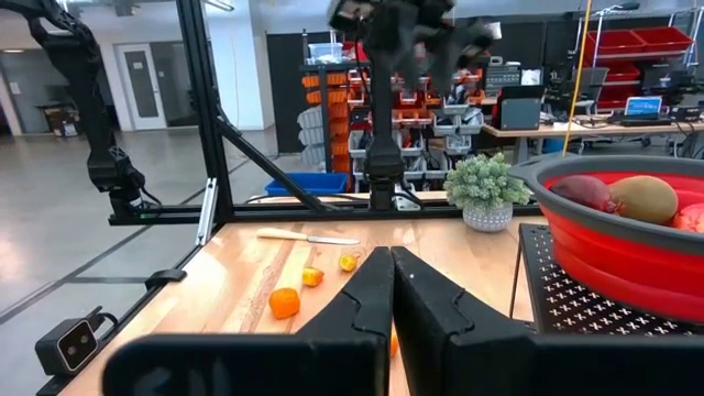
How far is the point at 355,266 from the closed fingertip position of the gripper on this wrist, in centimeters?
49.6

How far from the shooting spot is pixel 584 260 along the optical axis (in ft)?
0.858

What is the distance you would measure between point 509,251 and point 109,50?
235.24 inches

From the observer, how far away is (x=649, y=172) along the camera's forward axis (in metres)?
0.340

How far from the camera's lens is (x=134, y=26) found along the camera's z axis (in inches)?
187.65

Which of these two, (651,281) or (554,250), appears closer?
(651,281)

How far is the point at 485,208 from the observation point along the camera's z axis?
25.82 inches

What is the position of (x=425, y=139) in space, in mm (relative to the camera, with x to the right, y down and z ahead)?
(474, -399, 2359)

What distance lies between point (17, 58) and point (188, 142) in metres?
2.498

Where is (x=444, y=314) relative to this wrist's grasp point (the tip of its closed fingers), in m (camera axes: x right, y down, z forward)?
(0.006, 0.002, -0.045)

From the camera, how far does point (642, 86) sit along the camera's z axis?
387.1cm

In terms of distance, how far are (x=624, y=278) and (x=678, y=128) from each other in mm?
2614

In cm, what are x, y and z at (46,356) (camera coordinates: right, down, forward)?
(-33.5, 17.2, 38.4)

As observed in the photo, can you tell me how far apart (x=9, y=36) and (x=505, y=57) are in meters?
6.420

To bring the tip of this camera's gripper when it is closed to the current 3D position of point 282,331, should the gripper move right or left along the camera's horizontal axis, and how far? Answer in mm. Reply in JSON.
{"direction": "left", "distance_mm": 103}

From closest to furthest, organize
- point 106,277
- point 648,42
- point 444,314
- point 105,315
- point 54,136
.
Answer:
point 444,314 → point 105,315 → point 106,277 → point 648,42 → point 54,136

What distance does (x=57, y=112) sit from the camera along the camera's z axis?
5.080m

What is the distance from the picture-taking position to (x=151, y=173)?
3851mm

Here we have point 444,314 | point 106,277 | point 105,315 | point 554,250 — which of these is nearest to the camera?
point 444,314

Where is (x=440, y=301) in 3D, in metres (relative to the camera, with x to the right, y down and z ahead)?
(0.017, 0.020, 0.069)

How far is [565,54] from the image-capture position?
435.1 cm

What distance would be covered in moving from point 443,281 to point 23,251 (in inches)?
142.55

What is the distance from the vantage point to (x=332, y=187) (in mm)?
2571

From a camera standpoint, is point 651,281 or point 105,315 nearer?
point 651,281

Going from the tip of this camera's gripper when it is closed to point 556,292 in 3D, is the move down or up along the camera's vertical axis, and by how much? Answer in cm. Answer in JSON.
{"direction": "down", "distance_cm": 5.6}

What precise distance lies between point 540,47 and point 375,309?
5.269m

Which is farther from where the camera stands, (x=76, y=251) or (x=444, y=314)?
(x=76, y=251)
